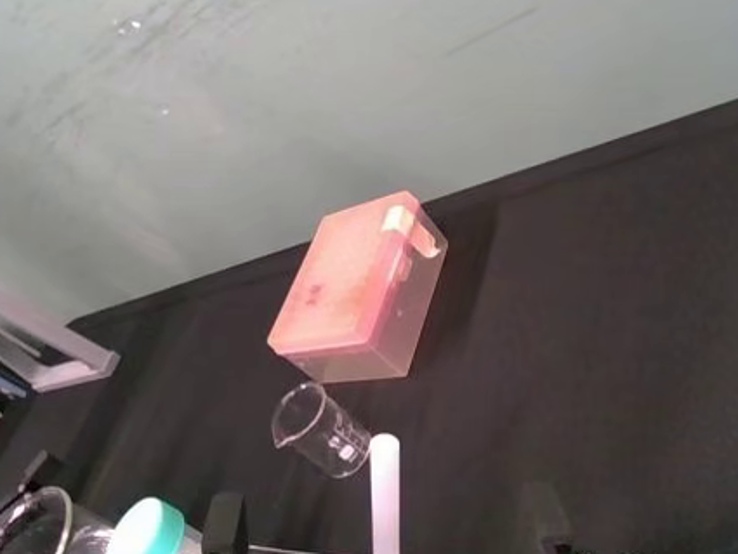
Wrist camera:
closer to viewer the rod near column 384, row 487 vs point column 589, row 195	the rod near column 384, row 487
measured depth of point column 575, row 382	0.351 m
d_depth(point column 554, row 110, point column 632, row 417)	0.456 m
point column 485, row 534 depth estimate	0.329 m
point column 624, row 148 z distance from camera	0.433 m
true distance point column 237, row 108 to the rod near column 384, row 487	0.807 m
